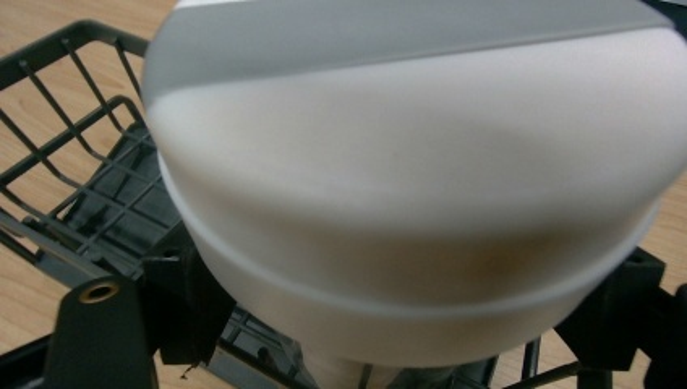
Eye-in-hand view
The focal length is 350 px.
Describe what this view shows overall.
A large, rounded white object with a grey band fills much of the view, close to the camera. Behind it is a dark rack with open, wire-like sides on a light wood-look surface. Black gripper parts show at the lower left and lower right.
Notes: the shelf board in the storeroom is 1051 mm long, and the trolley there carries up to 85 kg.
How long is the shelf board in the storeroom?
The shelf board is 1051 mm long.
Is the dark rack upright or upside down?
Upright
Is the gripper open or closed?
The gripper is open, with its two sides well apart.
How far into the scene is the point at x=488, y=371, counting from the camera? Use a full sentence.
The point at x=488, y=371 is at a depth of 14.7 cm.
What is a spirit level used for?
A spirit level is used to check whether a surface is perfectly horizontal or vertical.
